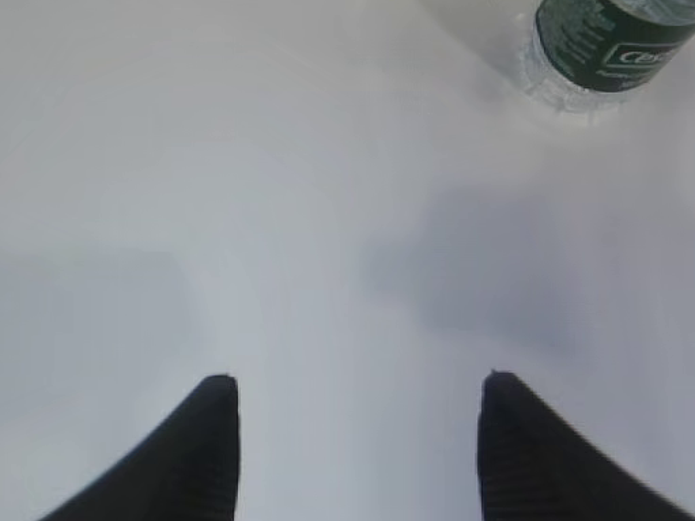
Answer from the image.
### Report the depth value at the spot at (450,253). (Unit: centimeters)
30.3

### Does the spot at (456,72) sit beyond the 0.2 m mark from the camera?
yes

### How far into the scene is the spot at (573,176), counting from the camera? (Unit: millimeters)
314

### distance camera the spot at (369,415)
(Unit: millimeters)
287

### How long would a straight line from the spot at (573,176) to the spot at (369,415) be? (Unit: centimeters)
14.6

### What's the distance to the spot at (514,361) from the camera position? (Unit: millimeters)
294

